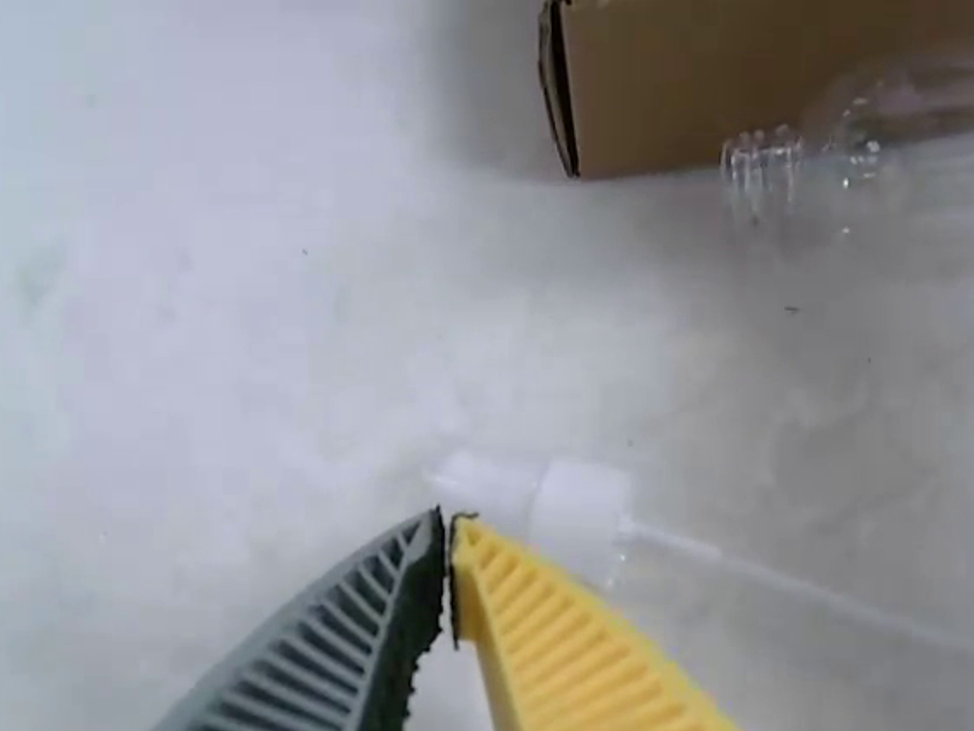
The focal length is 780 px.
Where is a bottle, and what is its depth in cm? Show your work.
Location: (930, 135)
Endpoints: (882, 61), (897, 224)
Size in pixels = √((897 - 882)² + (224 - 61)²) = 164 px
True size ≈ 3.6 cm
Depth = focal length · true size / size in pixels = 780 · 3.6 / 164 = 17.1 cm
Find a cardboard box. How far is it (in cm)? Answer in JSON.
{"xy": [649, 80], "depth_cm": 17.2}
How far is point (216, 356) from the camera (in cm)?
19.7
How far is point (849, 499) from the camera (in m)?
0.15
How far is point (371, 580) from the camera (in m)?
0.11
